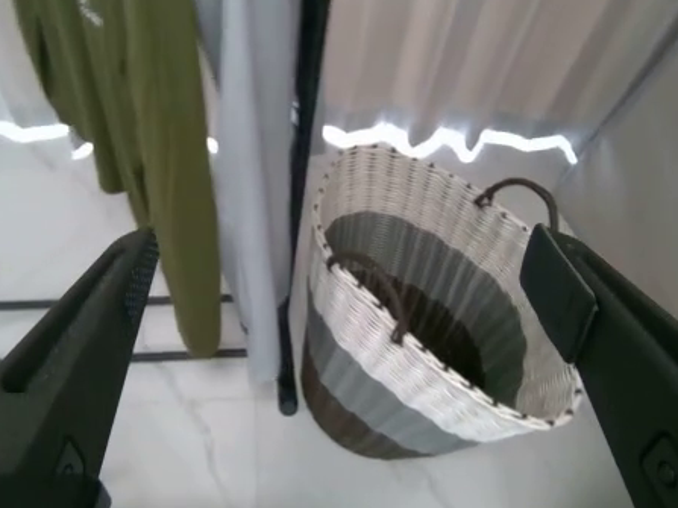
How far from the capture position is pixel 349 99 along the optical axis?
1431 mm

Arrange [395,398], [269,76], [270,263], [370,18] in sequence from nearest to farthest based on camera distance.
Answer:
1. [269,76]
2. [270,263]
3. [395,398]
4. [370,18]

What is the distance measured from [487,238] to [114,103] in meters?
0.625

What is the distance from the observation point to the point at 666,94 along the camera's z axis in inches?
49.67

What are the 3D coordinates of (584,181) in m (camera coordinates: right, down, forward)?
(0.736, -0.220, 1.506)

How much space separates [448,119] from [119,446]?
127.4 centimetres

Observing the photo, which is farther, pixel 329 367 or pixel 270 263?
pixel 329 367

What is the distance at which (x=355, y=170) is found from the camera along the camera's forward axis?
0.904m

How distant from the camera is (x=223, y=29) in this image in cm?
38.3

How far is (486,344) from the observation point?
3.188 ft

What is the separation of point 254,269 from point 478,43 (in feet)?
3.582

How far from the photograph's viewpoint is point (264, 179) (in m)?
0.491

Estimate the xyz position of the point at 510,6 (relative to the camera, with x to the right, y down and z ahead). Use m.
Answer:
(0.438, -0.637, 1.268)

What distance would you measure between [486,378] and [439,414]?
0.959ft

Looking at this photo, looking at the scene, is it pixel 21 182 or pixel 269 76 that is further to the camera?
pixel 21 182

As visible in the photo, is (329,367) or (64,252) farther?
(64,252)

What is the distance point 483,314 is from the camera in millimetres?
963

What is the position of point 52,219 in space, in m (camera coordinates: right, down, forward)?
(-0.744, -0.090, 1.195)

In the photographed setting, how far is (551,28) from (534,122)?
0.342 metres

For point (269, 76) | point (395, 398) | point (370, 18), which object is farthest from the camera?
point (370, 18)

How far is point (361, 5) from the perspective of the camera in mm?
1216

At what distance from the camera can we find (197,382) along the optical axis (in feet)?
3.314

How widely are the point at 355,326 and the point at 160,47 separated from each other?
43.8cm
